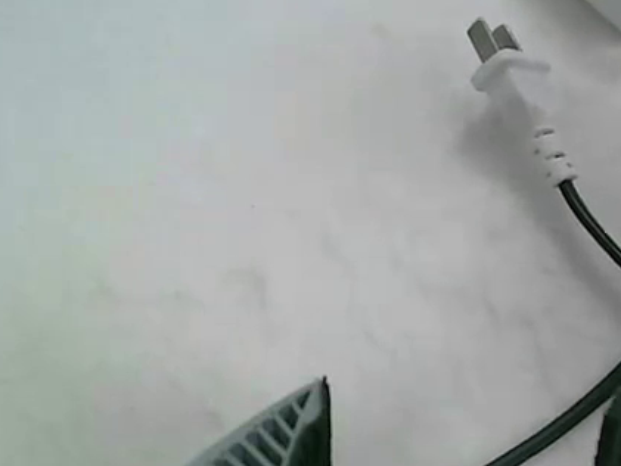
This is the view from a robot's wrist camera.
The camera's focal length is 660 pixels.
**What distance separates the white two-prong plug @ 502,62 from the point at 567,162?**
Approx. 33 mm

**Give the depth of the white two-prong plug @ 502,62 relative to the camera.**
Approx. 186 mm

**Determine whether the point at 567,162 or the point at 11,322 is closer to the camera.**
The point at 567,162

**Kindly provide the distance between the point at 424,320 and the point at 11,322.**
Approx. 136 mm

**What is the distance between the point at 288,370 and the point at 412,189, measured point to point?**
Approx. 66 mm

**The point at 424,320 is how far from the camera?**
Approx. 188 mm

